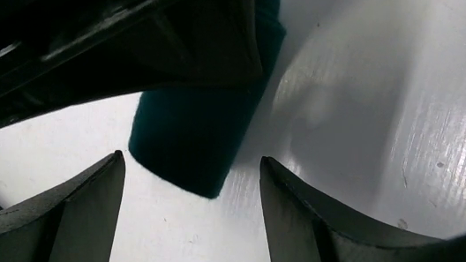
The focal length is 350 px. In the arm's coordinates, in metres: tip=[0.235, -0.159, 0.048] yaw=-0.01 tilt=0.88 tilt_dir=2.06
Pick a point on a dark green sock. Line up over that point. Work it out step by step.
Dark green sock: pixel (187, 130)
Where the gripper would land: (191, 162)
Gap right in the image: about 0.000 m
Gap up in the image: about 0.015 m
Image right, in the arm's axes = (cos(yaw), sin(yaw)) = (cos(-0.01), sin(-0.01)) = (1.000, -0.010)
Image up, in the arm's axes = (-sin(yaw), cos(yaw)) = (0.010, 1.000)
Move = gap right * image right + gap up * image up = 0.000 * (1.000, -0.010) + 0.015 * (0.010, 1.000) = (0.000, 0.015) m
Goal = tip + move = (0.235, -0.159) + (0.000, 0.015) = (0.235, -0.144) m
Distance to move = sqrt(0.000^2 + 0.015^2) = 0.015 m
Lined up before the move (within 0.02 m)? 0.015 < 0.02, so yes
